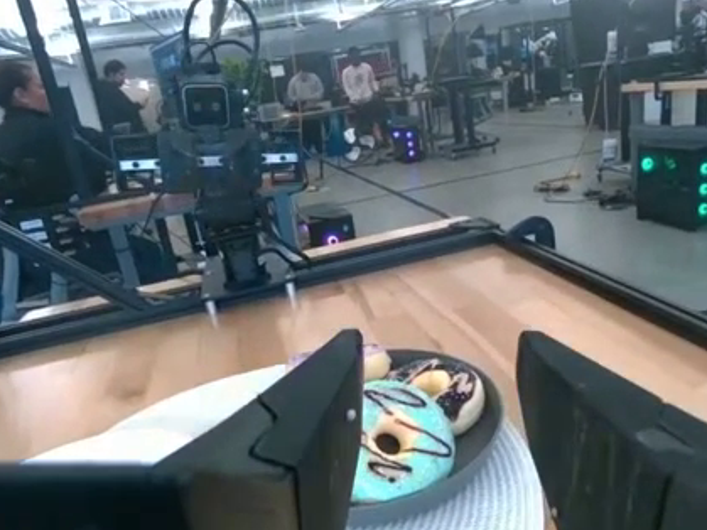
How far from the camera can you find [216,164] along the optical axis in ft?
1.802

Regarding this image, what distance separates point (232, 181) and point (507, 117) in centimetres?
465.5

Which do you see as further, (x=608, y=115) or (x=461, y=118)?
(x=461, y=118)

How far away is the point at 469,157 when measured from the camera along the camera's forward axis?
182.55 inches

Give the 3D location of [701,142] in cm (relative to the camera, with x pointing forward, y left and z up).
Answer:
(290.3, -190.8, 67.2)

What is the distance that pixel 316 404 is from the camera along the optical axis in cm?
7.7

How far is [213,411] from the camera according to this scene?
0.478 m

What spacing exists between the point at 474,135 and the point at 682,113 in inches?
71.76

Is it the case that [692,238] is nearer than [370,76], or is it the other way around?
[692,238]

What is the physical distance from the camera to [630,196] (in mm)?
3449

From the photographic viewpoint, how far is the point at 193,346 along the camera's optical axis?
2.063 ft

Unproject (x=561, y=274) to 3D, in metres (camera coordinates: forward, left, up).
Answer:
(0.651, -0.251, -0.011)

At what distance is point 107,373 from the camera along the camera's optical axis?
59.2cm

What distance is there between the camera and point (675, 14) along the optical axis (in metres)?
3.242

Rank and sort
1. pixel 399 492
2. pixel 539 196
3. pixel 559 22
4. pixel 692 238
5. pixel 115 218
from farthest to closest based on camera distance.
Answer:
pixel 559 22, pixel 539 196, pixel 692 238, pixel 115 218, pixel 399 492

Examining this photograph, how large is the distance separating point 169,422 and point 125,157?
0.884 ft

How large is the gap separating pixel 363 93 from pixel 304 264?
4276 mm

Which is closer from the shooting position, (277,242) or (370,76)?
(277,242)

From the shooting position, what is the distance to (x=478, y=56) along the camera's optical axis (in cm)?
469.9

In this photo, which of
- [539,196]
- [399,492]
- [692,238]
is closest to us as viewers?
[399,492]

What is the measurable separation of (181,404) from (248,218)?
0.299m

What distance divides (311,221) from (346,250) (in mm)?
1970

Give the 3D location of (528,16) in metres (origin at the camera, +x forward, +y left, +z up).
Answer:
(4.583, -1.488, 2.106)
